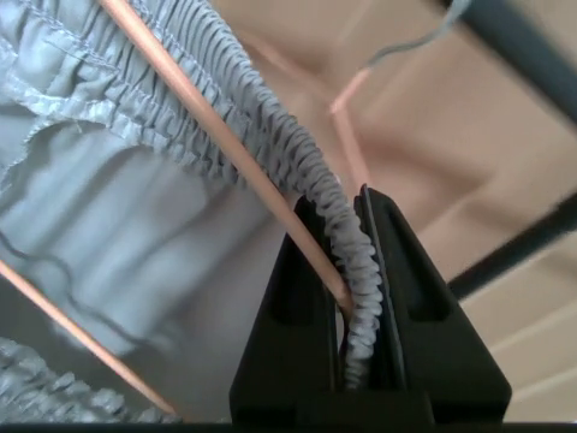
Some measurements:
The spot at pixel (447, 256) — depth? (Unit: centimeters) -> about 62.3 cm
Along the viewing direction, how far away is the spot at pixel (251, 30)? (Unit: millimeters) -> about 366 mm
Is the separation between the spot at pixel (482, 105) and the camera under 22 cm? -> no
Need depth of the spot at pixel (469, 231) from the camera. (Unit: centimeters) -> about 58.7 cm
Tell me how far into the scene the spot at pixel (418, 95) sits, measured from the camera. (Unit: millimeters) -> about 406 mm
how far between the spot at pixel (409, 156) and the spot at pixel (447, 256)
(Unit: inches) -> about 9.4 in
